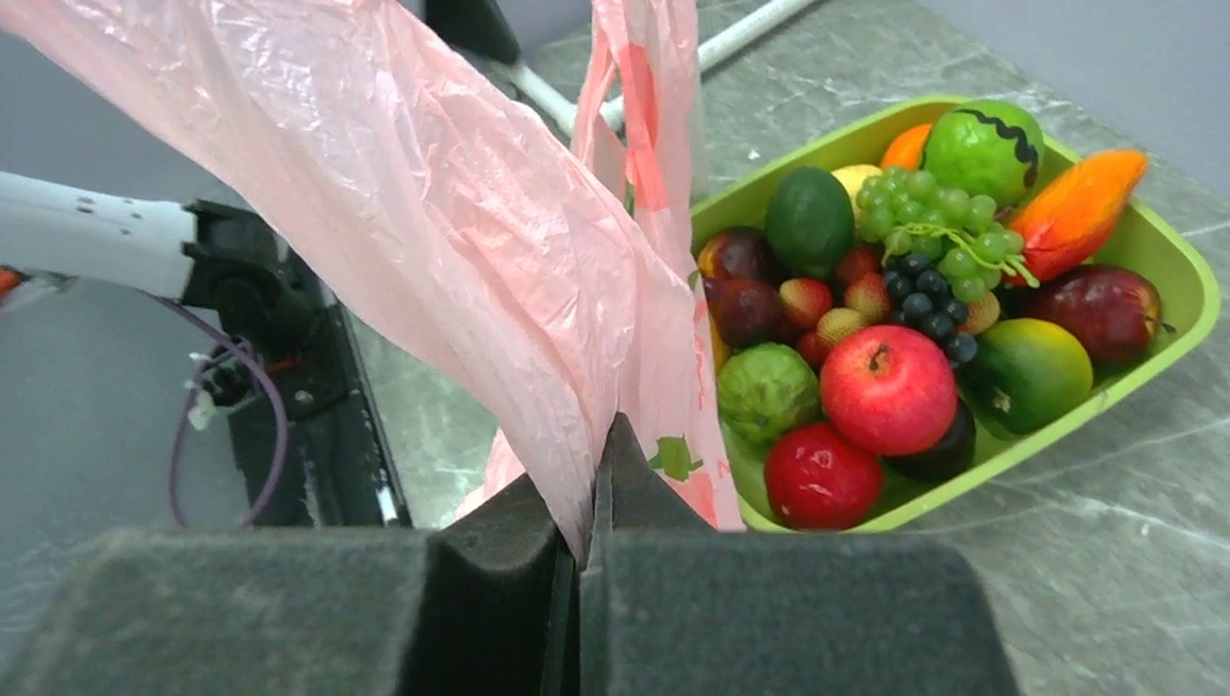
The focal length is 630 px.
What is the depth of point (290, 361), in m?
0.597
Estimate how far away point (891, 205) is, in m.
0.442
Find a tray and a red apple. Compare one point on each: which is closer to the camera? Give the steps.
Tray: pixel (1146, 247), depth ~ 42.6 cm
Red apple: pixel (885, 373), depth ~ 36.7 cm
Depths: 36.7 < 42.6
Closer to the camera: red apple
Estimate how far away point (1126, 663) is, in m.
0.373
